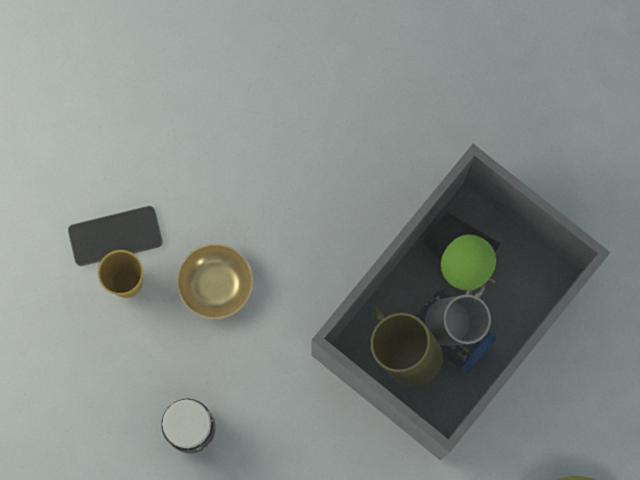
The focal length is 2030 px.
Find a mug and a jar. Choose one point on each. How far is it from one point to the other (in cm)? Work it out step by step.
Mug: at (406, 349), depth ≈ 308.9 cm
Jar: at (188, 426), depth ≈ 306.8 cm
Gap across the image ≈ 34.9 cm
Depth gap = 308.9 - 306.8 = 2.1 cm
Straight-line distance = sqrt(gap across the image^2 + depth gap^2) = sqrt(34.9^2 + 2.1^2) = 35.0 cm
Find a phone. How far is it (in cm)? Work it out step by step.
Location: (115, 235)
Edges: (71, 246), (158, 225)
Apparent span = sqrt((158 - 71)^2 + (246 - 225)^2) = 89 px
Real span ≈ 14.2 cm
Depth = focal length * real span / apparent span = 2030 * 14.2 / 89 = 323.9 cm
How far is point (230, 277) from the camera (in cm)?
321.1
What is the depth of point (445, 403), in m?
3.181
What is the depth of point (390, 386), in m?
3.185
